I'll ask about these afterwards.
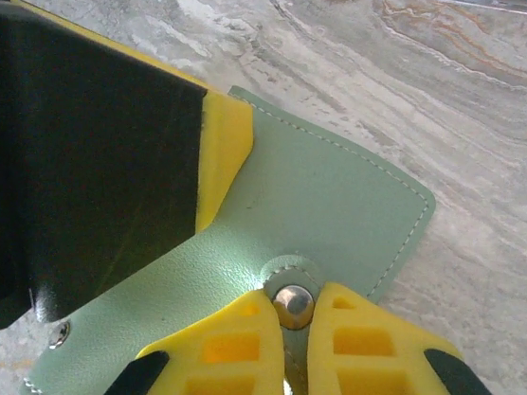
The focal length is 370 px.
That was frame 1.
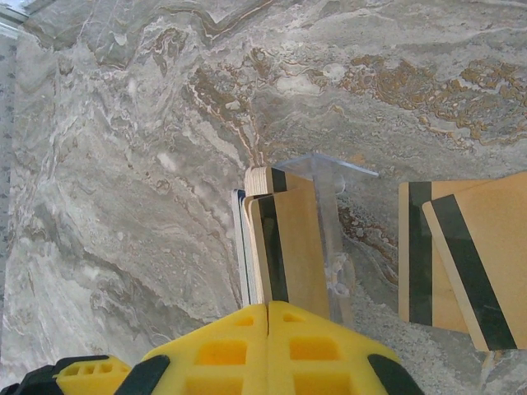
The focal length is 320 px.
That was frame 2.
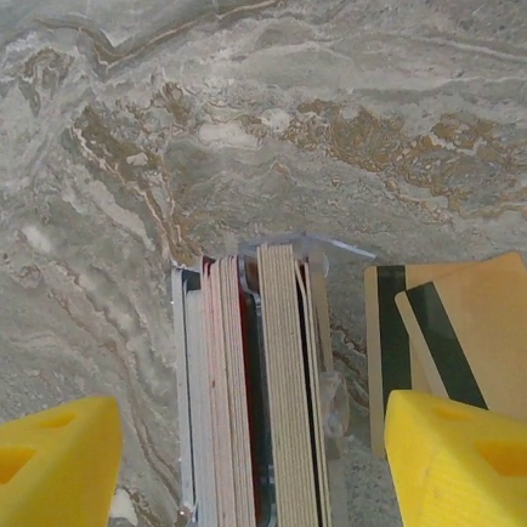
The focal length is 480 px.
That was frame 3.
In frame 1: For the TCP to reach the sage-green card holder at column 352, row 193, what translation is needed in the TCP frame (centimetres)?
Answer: 1.9 to the right, 1.4 up, 3.5 forward
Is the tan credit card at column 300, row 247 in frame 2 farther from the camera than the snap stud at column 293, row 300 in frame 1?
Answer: Yes.
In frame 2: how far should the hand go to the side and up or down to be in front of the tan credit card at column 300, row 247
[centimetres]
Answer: 1.3 to the right, 0.3 up
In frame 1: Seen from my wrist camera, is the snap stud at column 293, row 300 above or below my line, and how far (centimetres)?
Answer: 0.7 up
